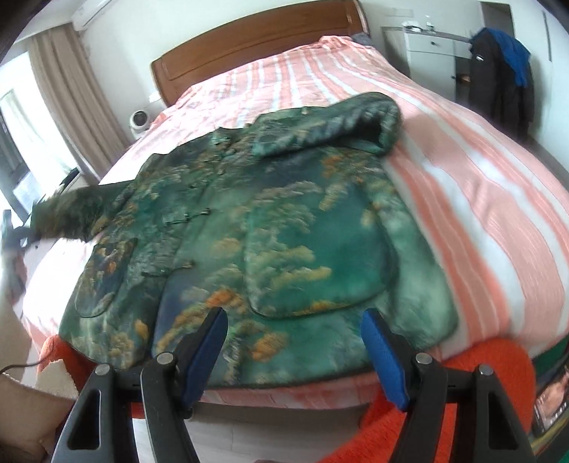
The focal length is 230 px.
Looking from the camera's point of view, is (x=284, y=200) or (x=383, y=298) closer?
(x=383, y=298)

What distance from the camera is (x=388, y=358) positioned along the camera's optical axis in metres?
0.071

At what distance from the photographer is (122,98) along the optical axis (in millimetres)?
1694

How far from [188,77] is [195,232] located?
1.989m

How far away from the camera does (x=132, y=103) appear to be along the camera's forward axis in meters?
1.772

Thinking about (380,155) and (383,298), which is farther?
(380,155)

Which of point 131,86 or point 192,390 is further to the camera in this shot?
point 131,86

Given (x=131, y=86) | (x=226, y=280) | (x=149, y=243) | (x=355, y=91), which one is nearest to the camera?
(x=226, y=280)

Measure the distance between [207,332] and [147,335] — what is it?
7.44 inches

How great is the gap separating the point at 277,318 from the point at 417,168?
0.300 metres

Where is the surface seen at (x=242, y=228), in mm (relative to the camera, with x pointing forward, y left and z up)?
(258, 47, 4)

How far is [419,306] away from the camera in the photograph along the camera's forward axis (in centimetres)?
16.1

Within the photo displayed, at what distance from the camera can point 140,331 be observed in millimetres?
213

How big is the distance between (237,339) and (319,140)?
1.027 feet

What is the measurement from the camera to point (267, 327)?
18.6 centimetres

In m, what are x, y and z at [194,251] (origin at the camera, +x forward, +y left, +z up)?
(0.258, 0.106, -0.022)

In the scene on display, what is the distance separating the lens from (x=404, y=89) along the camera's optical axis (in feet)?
1.767

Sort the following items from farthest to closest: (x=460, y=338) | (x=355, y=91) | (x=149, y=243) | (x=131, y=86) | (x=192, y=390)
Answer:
1. (x=131, y=86)
2. (x=355, y=91)
3. (x=149, y=243)
4. (x=460, y=338)
5. (x=192, y=390)

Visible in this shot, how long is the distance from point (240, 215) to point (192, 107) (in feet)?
4.934

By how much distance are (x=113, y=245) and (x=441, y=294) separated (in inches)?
18.66

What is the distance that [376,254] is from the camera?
20.0 cm

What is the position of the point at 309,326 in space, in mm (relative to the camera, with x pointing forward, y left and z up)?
(178, -20, -77)

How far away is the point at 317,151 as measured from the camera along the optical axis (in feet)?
1.157
